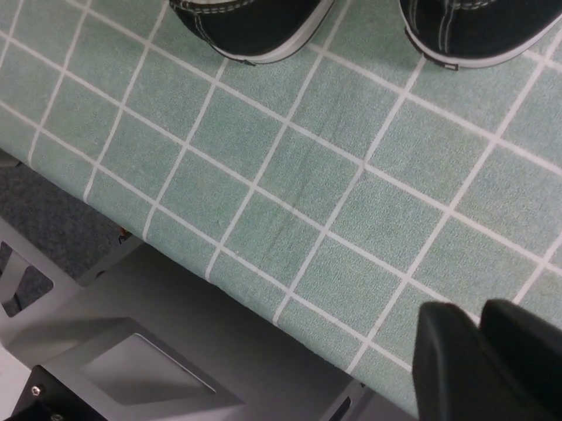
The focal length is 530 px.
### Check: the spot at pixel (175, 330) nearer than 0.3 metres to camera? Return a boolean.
False

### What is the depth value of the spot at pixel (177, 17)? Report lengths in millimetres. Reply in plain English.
From where the picture was taken, the spot at pixel (177, 17) is about 321 millimetres away.

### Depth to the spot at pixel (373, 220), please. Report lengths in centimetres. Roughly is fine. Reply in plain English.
The camera is separated from the spot at pixel (373, 220) by 29 centimetres.

